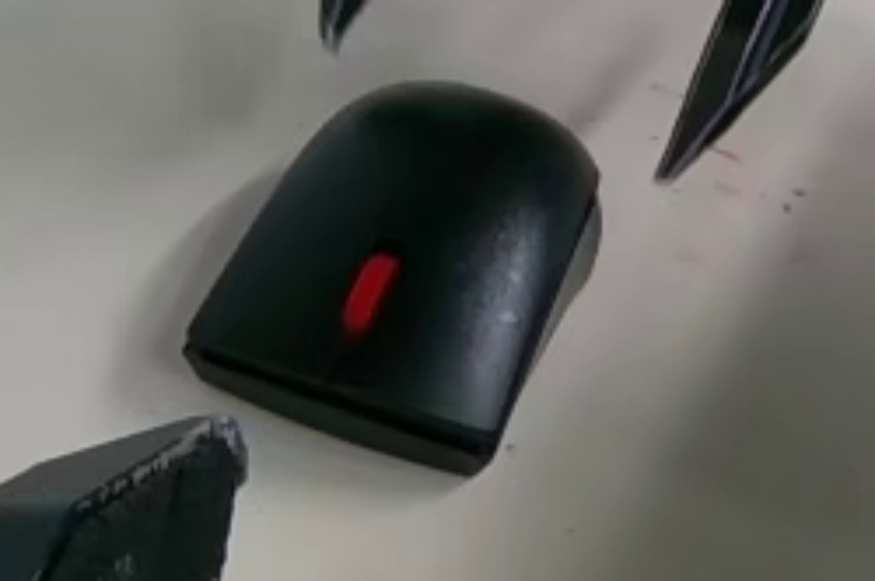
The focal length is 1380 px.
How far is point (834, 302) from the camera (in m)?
0.316
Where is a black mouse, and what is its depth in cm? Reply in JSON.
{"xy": [383, 309], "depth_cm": 24.5}
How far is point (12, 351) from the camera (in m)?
0.248
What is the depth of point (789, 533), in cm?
25.1
